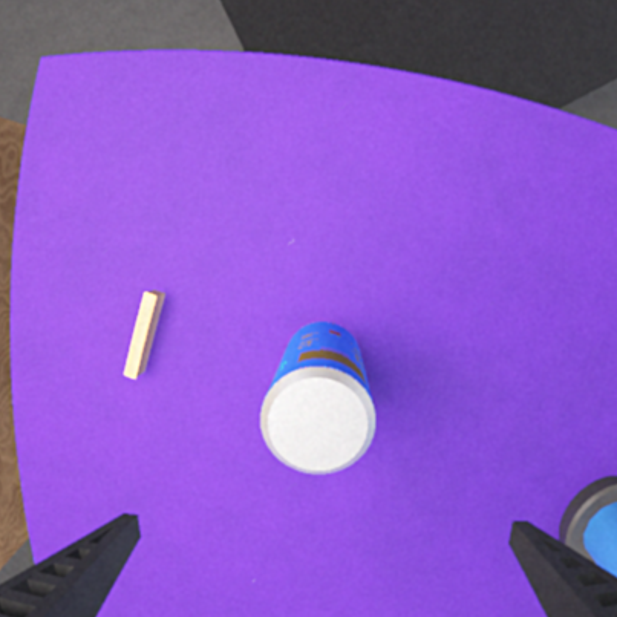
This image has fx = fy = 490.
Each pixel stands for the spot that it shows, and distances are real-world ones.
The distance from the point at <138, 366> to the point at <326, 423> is 0.179m.
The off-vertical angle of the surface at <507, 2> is 0°.
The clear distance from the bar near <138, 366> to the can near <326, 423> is 0.097m.
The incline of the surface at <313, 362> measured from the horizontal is 89°.
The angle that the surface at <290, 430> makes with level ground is 0°.
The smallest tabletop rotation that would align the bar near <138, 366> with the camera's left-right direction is 71°.
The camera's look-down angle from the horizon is 82°.
